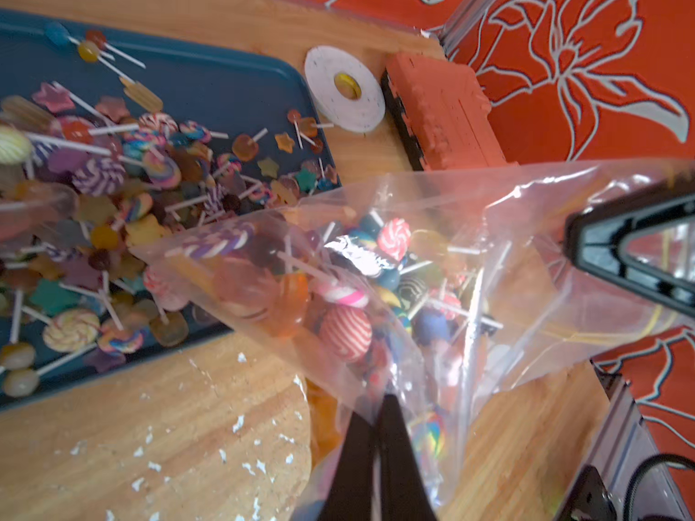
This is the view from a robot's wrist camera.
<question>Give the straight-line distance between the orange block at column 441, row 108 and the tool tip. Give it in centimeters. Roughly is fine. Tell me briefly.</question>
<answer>Close to 43 cm.</answer>
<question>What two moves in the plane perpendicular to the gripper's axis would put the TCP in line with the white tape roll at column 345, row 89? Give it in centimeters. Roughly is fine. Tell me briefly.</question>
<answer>Shift 4 cm to the left and 6 cm up.</answer>
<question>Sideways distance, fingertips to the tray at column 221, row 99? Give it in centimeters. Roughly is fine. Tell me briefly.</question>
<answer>Best guess: 16 cm to the left.</answer>
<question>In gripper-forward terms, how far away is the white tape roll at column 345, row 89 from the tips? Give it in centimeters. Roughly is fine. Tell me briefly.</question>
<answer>41 cm or so.</answer>
